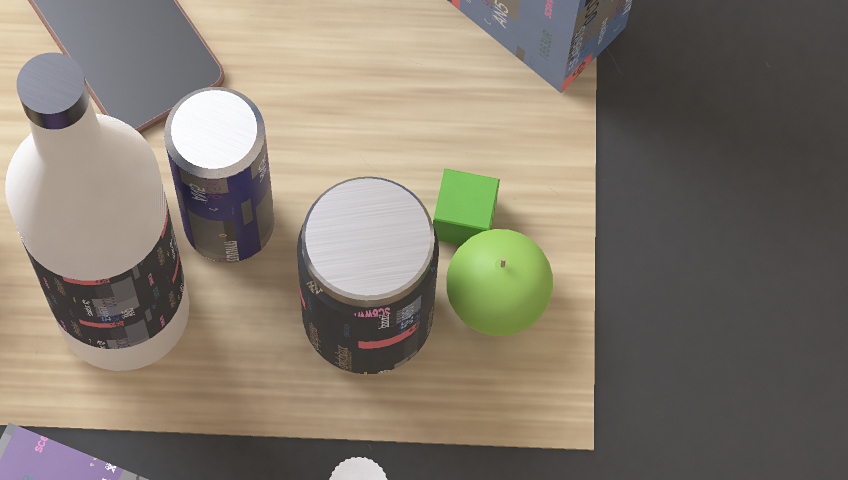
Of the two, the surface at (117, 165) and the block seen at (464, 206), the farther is the block seen at (464, 206).
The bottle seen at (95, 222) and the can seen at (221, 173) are 4.2 inches apart.
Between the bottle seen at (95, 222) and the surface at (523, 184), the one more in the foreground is the bottle seen at (95, 222).
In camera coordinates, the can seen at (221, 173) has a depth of 43.5 inches.
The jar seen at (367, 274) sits 43.0 inches from the camera.
